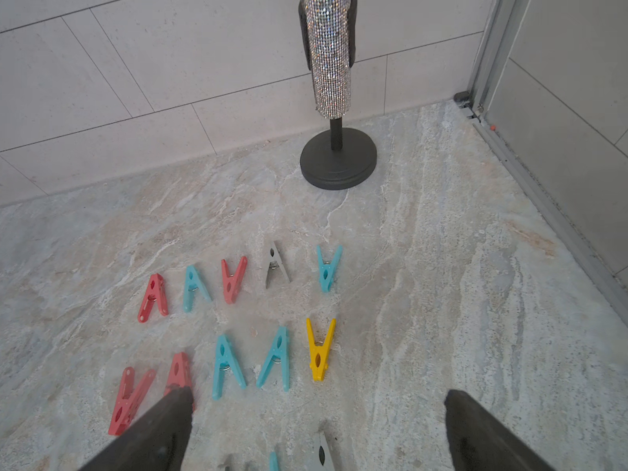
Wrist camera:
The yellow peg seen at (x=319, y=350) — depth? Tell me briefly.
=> That's 24.2 centimetres.
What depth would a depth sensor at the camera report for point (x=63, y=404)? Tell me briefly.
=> I'd estimate 26.9 centimetres.
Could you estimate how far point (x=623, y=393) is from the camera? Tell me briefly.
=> About 19.7 centimetres.
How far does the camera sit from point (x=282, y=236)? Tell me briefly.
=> Around 34.0 centimetres.
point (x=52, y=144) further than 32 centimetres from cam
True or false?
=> True.
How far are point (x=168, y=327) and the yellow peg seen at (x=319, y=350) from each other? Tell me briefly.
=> Approximately 17.8 centimetres.
